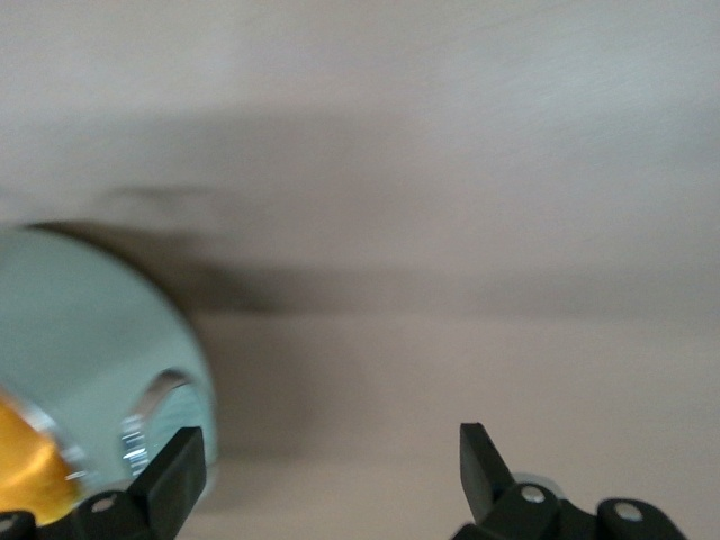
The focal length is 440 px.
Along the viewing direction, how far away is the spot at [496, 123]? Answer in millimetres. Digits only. 259
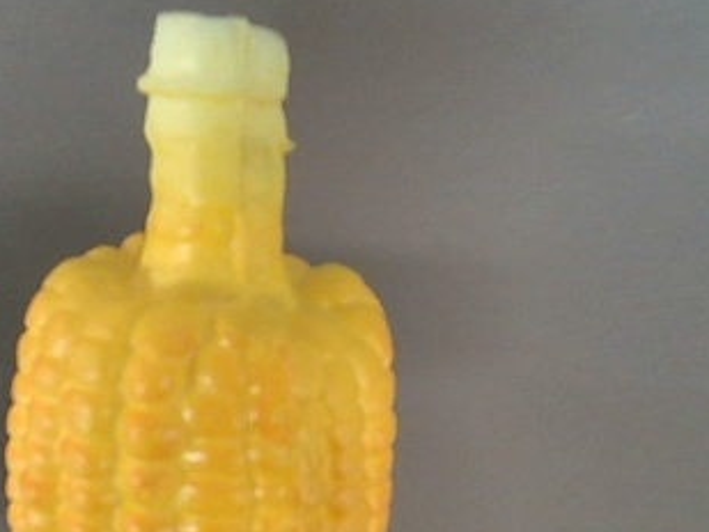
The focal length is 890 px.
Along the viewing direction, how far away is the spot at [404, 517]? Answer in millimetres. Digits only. 269
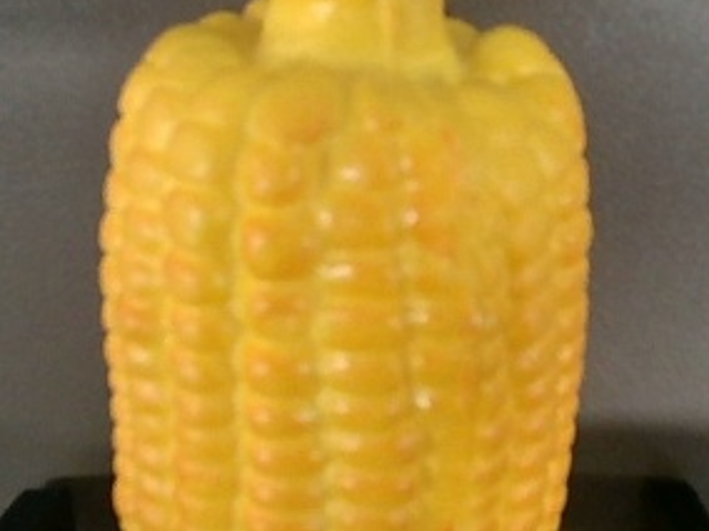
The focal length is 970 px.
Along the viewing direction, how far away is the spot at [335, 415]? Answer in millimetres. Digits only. 100
